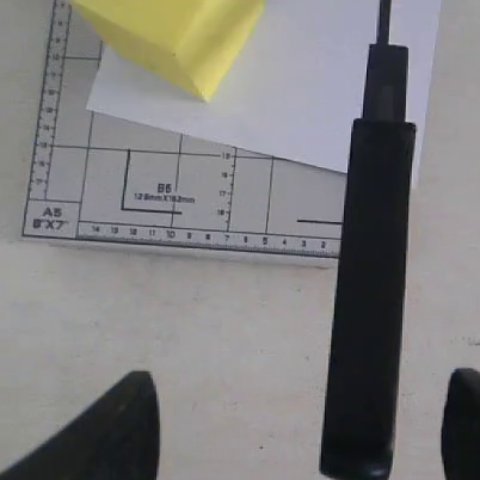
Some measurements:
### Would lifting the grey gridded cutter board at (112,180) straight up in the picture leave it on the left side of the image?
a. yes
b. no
a. yes

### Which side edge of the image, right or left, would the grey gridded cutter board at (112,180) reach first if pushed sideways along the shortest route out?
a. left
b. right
a. left

